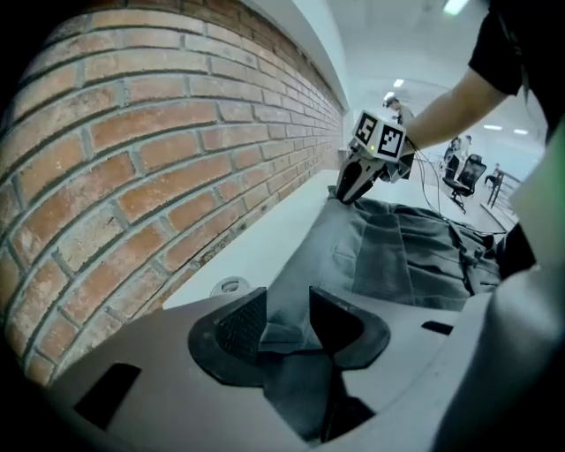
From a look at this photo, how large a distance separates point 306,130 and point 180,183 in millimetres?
691

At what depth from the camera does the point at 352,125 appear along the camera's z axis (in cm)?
197.4

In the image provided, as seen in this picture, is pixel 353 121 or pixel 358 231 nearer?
pixel 358 231

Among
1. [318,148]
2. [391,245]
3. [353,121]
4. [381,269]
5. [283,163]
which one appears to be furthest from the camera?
[353,121]

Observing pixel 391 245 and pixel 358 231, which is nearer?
pixel 391 245

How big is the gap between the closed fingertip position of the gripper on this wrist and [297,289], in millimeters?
55

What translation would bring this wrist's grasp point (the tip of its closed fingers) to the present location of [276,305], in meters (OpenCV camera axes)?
(-0.018, 0.041, 0.032)

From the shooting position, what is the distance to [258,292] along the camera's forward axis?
0.084 m

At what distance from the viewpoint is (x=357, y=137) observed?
217 mm

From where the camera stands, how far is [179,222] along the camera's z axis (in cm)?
20.7

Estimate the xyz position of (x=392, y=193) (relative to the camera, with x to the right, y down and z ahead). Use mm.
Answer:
(365, -106, 378)

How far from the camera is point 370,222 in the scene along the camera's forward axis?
24.4cm

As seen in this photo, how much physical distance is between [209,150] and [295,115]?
47.8 cm

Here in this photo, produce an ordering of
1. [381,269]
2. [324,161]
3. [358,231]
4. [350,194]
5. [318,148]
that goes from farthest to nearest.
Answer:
1. [324,161]
2. [318,148]
3. [350,194]
4. [358,231]
5. [381,269]

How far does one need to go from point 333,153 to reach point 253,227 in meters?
1.505

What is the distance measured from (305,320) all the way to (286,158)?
533 mm

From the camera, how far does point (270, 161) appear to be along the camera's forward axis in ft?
1.375

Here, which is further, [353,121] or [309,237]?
[353,121]

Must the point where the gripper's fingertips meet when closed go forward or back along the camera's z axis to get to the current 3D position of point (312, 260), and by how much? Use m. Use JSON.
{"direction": "forward", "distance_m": 0.082}

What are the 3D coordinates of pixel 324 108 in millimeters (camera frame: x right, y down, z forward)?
(321, -969, 872)

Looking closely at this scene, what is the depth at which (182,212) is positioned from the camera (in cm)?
20.9

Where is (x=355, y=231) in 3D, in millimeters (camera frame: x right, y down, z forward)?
(130, 13, 232)

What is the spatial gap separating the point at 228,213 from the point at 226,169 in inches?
4.05

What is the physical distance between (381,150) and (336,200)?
159mm

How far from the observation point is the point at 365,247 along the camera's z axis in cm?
20.1

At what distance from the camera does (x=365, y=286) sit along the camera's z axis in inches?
5.86

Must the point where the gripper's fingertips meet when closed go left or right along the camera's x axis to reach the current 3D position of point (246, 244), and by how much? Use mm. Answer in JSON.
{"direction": "left", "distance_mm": 86}
